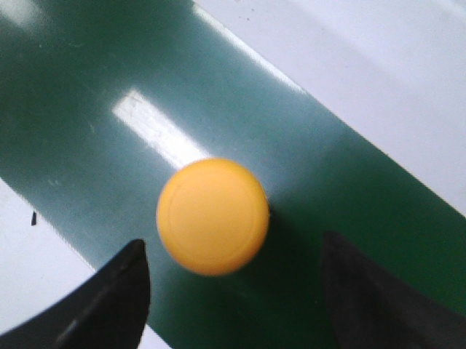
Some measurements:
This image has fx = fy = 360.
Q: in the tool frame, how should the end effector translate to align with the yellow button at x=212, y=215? 9 mm left, 13 mm up
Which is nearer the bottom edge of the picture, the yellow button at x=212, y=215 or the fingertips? the fingertips
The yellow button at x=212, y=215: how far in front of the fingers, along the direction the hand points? 9 mm
